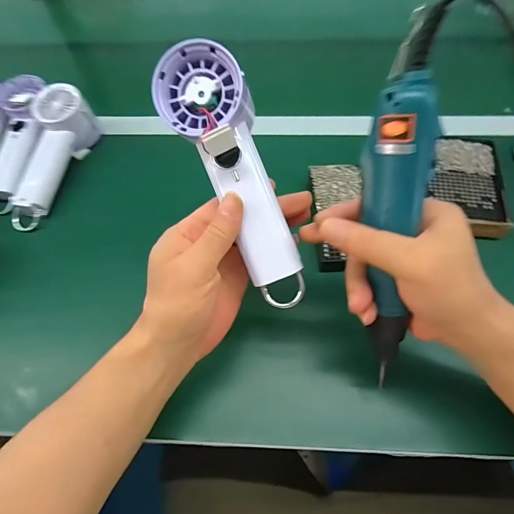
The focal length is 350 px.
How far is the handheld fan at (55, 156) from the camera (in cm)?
46.3
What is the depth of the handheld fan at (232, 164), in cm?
25.0
